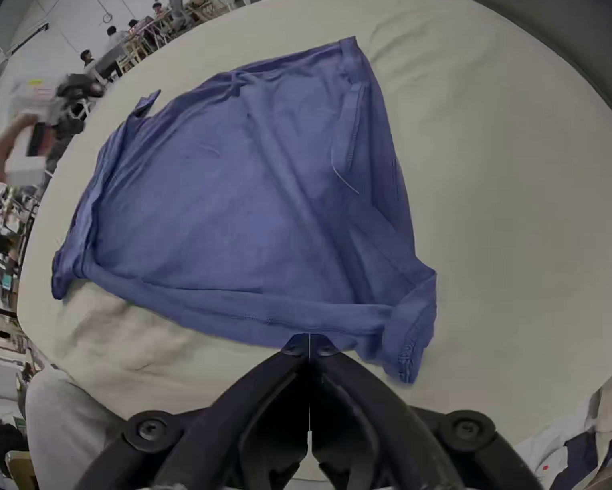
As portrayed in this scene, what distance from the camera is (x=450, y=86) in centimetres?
18.2

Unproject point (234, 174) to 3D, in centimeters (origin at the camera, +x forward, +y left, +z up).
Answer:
(20.1, 6.7, 6.6)

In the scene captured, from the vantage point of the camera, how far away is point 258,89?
0.826 ft

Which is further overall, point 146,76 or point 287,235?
point 146,76

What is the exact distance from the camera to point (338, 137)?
0.607 ft

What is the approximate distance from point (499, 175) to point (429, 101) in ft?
0.342

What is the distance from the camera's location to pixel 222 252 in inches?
6.88

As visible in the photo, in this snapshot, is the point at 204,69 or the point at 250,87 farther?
the point at 204,69

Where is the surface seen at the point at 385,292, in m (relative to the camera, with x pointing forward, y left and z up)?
(0.140, -0.051, -0.031)

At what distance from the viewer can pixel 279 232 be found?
16.8 cm

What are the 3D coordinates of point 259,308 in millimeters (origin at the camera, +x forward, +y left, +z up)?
(155, 33, -45)

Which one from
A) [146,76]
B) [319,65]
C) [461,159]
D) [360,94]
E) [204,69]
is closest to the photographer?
[461,159]

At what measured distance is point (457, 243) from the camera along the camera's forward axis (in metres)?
0.136

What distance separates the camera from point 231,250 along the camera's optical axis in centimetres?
17.4

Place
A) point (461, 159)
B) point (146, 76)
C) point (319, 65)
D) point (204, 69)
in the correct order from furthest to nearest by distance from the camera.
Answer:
point (146, 76) > point (204, 69) > point (319, 65) > point (461, 159)

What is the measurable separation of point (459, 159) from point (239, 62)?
0.390 metres

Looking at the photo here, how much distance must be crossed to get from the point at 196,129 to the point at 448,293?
0.327 metres

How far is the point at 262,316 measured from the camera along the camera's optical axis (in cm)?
15.4

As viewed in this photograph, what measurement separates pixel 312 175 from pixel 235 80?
0.242m

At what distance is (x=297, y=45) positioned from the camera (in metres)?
0.288

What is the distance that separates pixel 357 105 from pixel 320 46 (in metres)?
0.186

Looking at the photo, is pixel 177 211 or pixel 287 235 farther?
pixel 177 211
